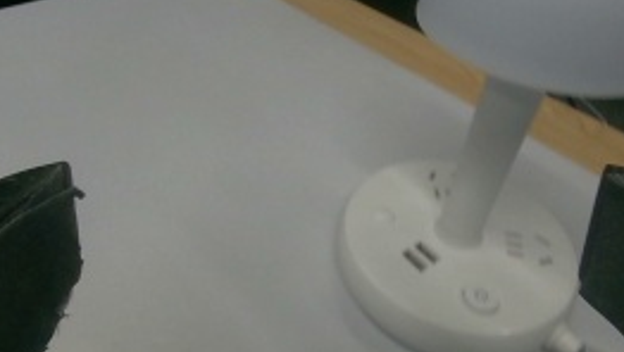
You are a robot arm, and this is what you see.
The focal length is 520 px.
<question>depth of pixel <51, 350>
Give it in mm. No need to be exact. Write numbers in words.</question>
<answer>Two hundred thirty-three millimetres.</answer>
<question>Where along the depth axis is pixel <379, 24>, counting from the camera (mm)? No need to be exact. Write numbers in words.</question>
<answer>Five hundred thirty-eight millimetres.</answer>
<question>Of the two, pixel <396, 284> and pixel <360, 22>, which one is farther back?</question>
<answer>Pixel <360, 22>.</answer>
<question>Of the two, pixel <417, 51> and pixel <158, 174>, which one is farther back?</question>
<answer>Pixel <417, 51>.</answer>
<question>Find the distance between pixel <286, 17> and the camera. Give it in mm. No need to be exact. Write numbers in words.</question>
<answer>Five hundred two millimetres.</answer>
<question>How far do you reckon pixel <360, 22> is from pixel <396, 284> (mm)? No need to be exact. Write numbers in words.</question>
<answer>Three hundred sixty-three millimetres.</answer>
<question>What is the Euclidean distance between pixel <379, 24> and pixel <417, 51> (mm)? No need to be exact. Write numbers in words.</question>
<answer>Sixty-two millimetres.</answer>
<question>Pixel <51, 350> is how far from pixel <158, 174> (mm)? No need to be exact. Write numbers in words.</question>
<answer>One hundred twenty-five millimetres.</answer>
